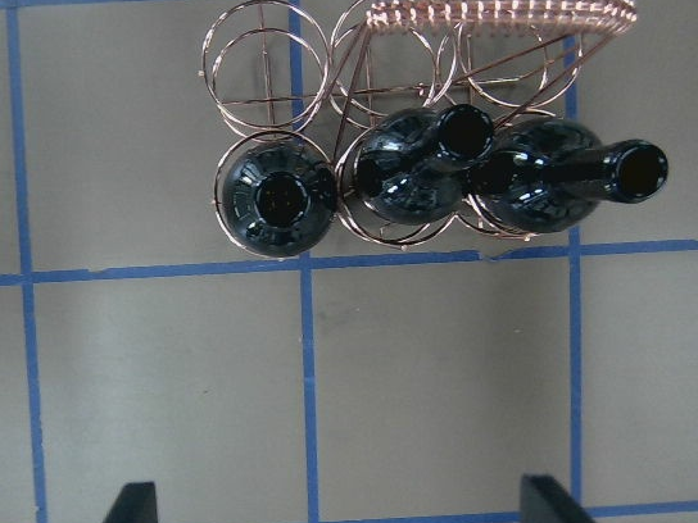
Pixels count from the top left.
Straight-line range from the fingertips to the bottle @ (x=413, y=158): 20.8 cm.
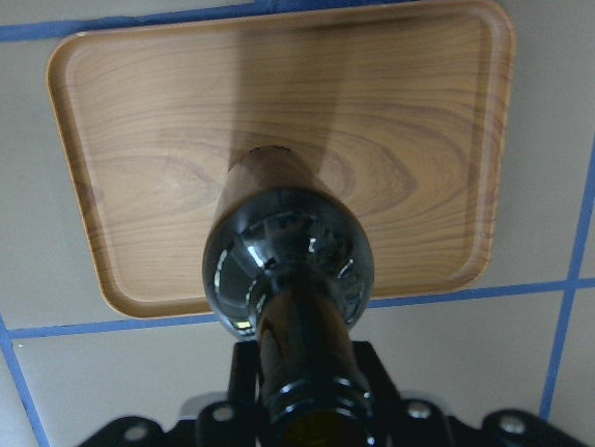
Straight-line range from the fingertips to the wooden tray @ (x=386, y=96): 22.8 cm.
